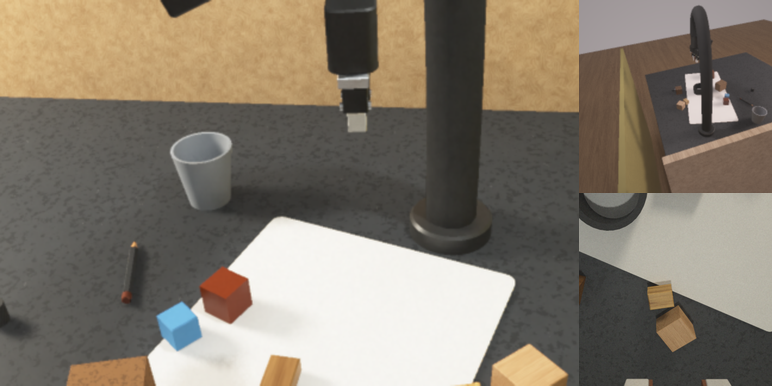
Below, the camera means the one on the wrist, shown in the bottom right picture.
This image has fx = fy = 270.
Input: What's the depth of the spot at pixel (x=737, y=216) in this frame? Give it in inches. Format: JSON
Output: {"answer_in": 14.7}
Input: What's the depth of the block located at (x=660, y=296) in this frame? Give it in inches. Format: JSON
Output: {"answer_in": 14.9}
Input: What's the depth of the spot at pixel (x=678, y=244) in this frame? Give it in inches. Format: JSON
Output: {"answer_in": 15.1}
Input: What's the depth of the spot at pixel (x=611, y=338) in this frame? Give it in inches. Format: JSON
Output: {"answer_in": 17.1}
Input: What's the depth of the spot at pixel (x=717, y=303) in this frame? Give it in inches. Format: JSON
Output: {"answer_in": 16.6}
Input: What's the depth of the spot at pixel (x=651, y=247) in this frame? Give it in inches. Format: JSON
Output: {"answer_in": 15.0}
